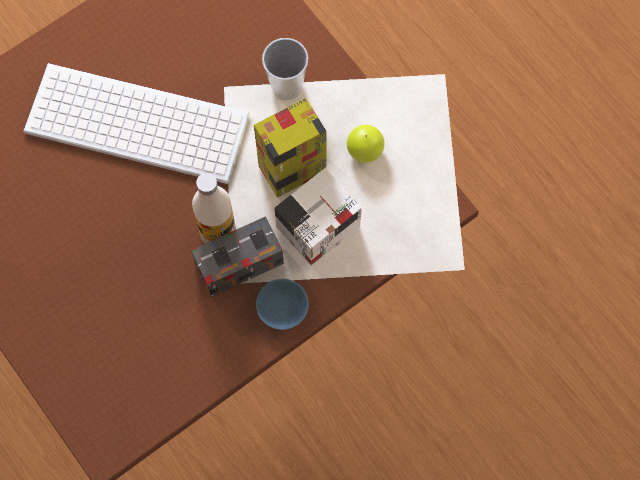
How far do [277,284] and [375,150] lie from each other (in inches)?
10.79

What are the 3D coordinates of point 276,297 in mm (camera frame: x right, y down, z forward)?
(-71, 93, 2170)

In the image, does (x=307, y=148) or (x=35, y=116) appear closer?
(x=307, y=148)

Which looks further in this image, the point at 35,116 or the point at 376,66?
the point at 376,66

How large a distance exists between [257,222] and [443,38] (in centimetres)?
138.3

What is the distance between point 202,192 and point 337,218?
23.9 centimetres

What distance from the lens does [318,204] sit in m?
2.122

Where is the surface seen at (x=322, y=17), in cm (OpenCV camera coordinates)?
(0.6, -56.3, 338.7)

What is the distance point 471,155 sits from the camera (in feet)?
10.727

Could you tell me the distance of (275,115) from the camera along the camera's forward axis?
6.827 feet

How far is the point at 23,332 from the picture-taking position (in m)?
2.157

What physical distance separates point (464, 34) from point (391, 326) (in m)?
0.783

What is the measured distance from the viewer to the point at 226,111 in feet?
7.409

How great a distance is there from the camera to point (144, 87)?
7.467 feet

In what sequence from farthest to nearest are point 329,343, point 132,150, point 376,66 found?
point 376,66 > point 329,343 > point 132,150

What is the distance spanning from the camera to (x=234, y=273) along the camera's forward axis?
2.117 meters

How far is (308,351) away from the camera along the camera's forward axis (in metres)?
3.117

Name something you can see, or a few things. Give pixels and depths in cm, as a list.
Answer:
- box (318, 216): 211.6 cm
- keyboard (137, 123): 225.2 cm
